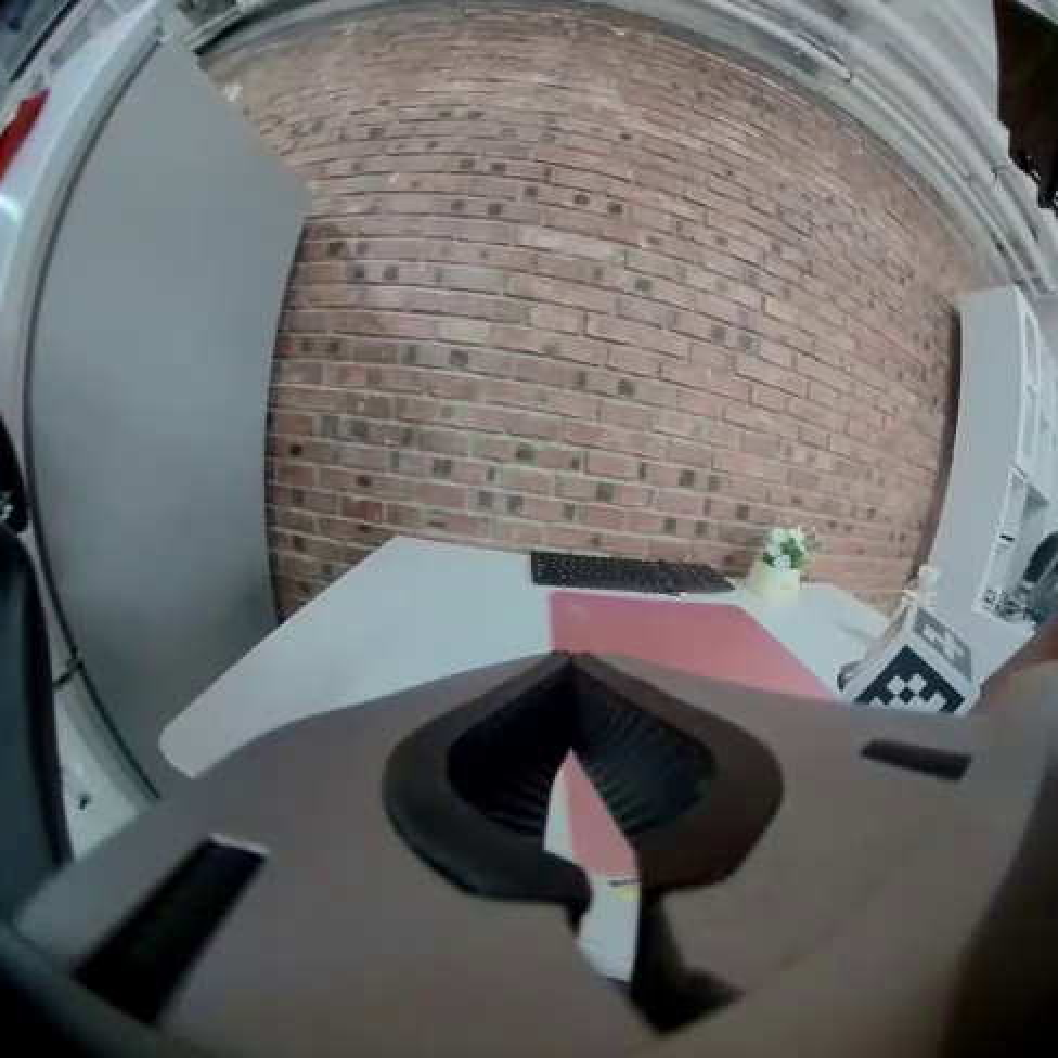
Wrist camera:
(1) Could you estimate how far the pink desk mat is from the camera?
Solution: As far as I can tell, the pink desk mat is 47.7 cm from the camera.
